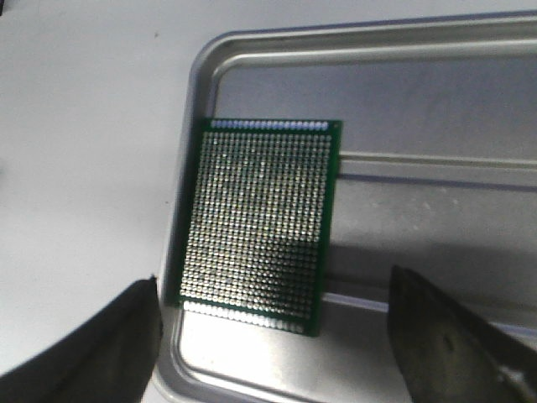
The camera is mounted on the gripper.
Should the TCP slide left or right to align with the shallow silver-grey metal tray @ x=433, y=98? -> right
quick one: wrist camera frame, up or down for the fingers to point at the shallow silver-grey metal tray @ x=433, y=98 -> up
Would a 13 cm advance of the TCP along its approach vector fall short of the shallow silver-grey metal tray @ x=433, y=98? (Y/N) -> N.
